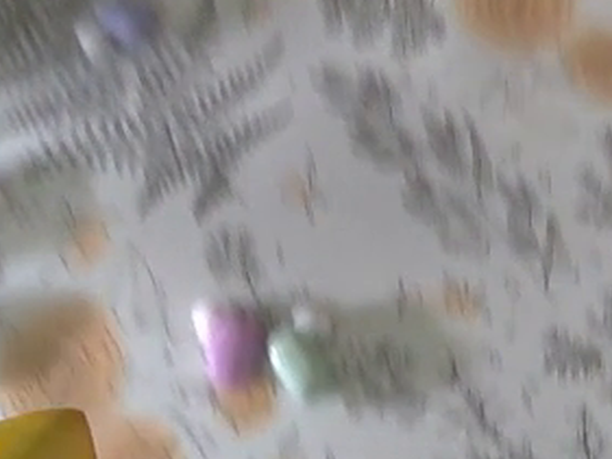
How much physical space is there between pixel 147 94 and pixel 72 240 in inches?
2.22

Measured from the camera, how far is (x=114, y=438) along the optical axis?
262mm

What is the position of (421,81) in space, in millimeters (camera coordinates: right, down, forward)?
(40, -51, 288)

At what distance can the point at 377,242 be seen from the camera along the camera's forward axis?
0.890ft

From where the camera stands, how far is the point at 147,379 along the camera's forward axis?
267 mm

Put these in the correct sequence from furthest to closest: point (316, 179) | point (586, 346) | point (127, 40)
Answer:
1. point (127, 40)
2. point (316, 179)
3. point (586, 346)

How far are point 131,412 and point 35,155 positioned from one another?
0.313 ft

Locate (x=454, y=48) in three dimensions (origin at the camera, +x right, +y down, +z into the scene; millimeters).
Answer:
(52, -63, 291)

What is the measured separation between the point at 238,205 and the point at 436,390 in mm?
86

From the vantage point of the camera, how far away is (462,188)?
0.897 feet

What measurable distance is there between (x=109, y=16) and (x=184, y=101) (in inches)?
1.58

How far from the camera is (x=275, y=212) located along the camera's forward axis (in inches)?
11.00

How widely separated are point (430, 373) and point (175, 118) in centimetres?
12.1

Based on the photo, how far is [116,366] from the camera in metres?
0.269

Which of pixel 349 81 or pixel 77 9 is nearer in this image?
pixel 349 81

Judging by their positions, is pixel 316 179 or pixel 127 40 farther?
pixel 127 40

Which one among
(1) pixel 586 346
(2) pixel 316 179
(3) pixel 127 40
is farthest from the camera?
(3) pixel 127 40

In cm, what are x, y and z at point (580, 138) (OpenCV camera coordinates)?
(9.1, -3.0, 27.4)

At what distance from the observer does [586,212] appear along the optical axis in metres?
0.265

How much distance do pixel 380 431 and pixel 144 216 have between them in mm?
102

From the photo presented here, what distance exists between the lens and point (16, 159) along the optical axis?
0.978 feet

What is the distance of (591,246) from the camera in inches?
10.30
